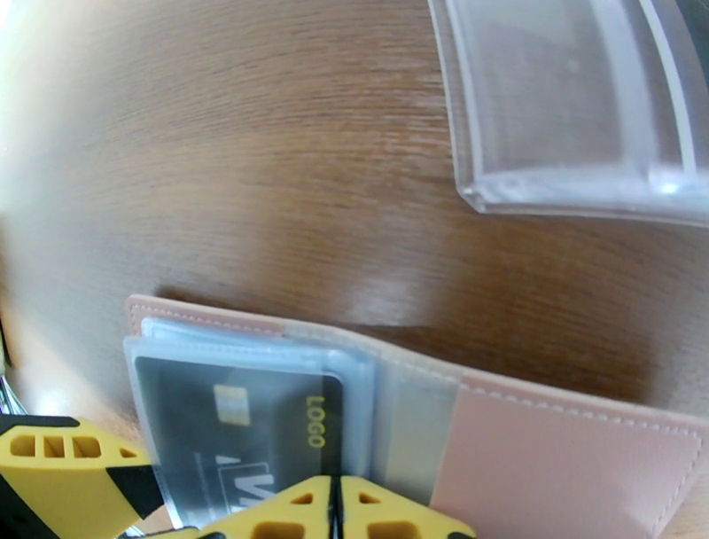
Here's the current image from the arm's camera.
**If the photo were flipped horizontally, which side would the card holder at [515, 457] be on, right or left?**
left

**Where should a highlight box go to cover the dark pocketed card at [239, 434], right or left?**
left

**To drag the dark pocketed card at [239, 434] away from the centre of the photo, which way should it be pulled, left or right?**
left

